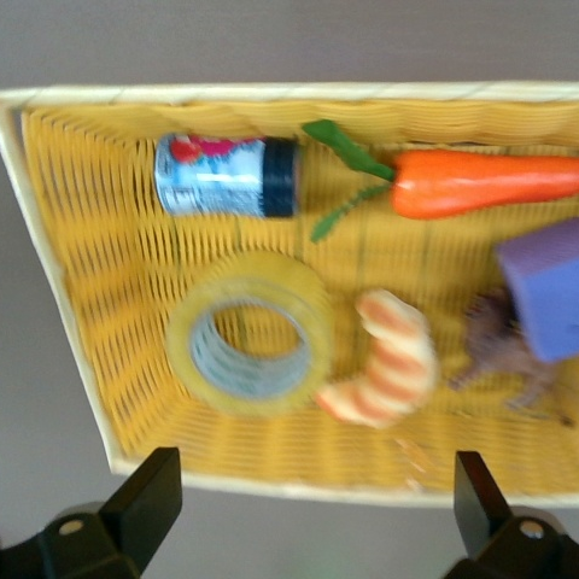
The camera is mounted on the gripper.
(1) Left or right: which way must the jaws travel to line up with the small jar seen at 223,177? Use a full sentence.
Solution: Horizontally, the small jar seen at 223,177 is offset from the gripper to the left.
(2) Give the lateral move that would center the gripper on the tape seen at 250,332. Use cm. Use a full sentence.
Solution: To be in line with the tape seen at 250,332, the fingertips should slide 6.8 centimeters left.
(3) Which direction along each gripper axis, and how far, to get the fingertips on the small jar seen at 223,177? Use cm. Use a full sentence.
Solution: The gripper should go 6.0 centimeters left, 11.1 centimeters up and 11.0 centimeters forward.
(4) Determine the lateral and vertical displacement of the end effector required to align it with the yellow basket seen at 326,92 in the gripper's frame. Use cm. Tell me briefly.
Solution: The gripper should go 0.1 centimeters left and 14.8 centimeters up.
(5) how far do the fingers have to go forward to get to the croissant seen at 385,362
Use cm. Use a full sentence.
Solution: Along where the gripper points, the separation between its tips and the croissant seen at 385,362 is 17.1 centimeters.
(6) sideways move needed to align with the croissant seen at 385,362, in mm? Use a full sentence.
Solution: The side-to-side move that centers the gripper on the croissant seen at 385,362 is 36 millimeters right.
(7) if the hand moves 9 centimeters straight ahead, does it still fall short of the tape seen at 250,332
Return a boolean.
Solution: true
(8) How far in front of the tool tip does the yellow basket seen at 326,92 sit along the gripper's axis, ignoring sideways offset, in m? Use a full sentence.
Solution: The yellow basket seen at 326,92 lies ahead of the gripper tips, along the gripper axis, by 0.078 meters.
